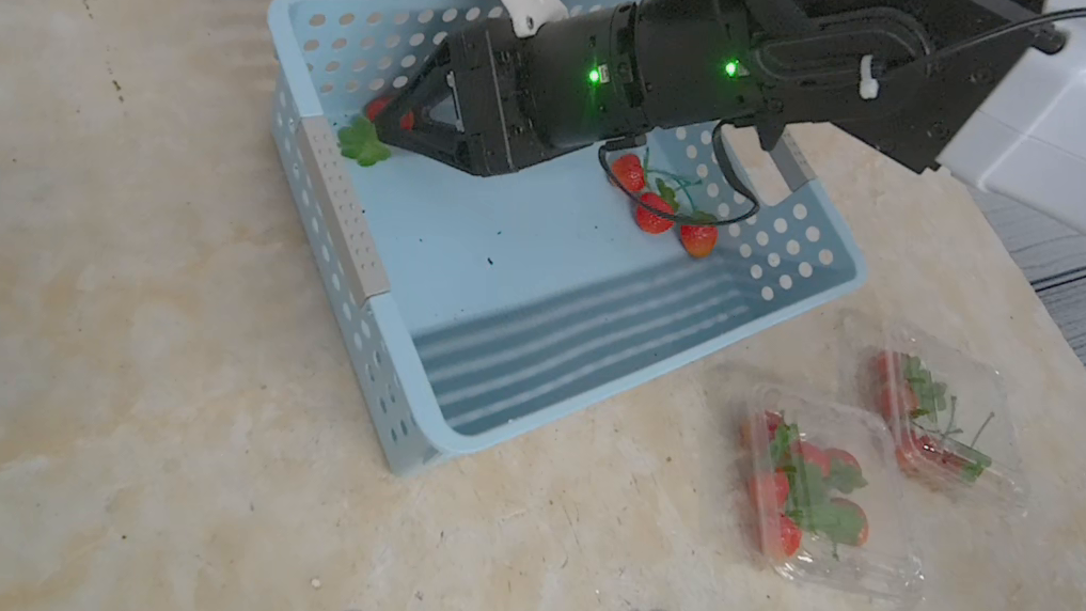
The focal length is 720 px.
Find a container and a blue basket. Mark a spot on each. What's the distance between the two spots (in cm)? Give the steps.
Container: pixel (834, 533), depth: about 38.0 cm
Blue basket: pixel (513, 307), depth: about 39.1 cm
Offset in the image plane: about 20.2 cm
Depth offset = 39.1 - 38.0 = 1.1 cm
Total distance = sqrt(offset in the image plane^2 + depth offset^2) = sqrt(20.2^2 + 1.1^2) = 20.2 cm
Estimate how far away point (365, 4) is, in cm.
33.6
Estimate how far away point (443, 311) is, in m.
0.37
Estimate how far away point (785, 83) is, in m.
0.26
